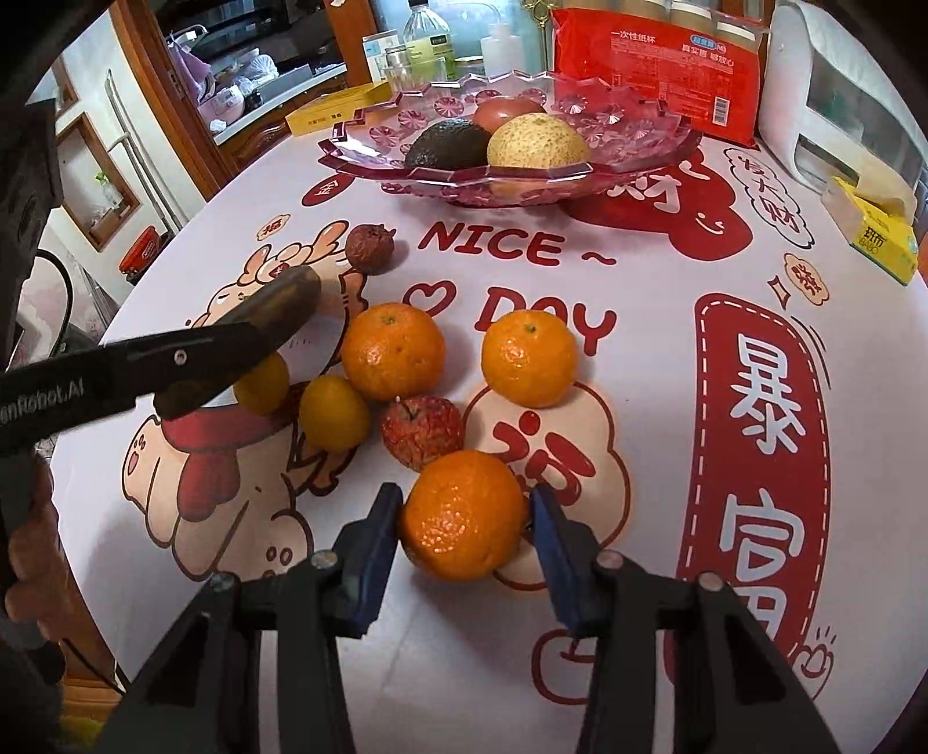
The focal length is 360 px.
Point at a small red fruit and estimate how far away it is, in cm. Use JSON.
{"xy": [423, 429], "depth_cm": 12.9}
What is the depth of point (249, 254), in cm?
26.2
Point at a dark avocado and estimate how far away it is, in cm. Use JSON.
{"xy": [446, 145], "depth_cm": 19.2}
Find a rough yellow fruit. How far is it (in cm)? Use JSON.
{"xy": [536, 142], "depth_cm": 16.1}
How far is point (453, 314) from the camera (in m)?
0.186
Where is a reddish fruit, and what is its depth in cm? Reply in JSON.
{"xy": [507, 110], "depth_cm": 21.1}
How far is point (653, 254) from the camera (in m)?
0.189
